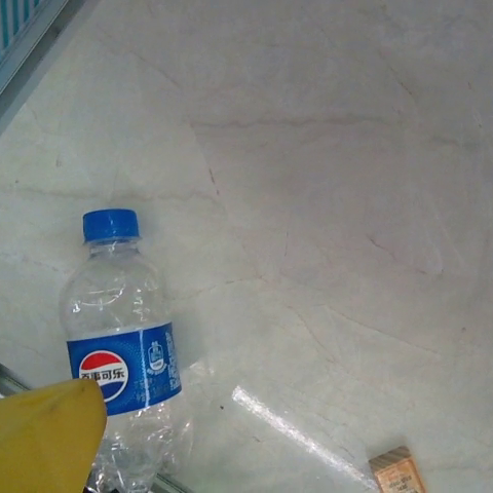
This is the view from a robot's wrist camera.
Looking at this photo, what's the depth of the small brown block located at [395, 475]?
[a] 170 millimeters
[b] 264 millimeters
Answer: b
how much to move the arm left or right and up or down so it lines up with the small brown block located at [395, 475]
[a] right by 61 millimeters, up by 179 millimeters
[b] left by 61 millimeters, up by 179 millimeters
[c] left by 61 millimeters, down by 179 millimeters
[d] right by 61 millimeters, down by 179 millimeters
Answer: d
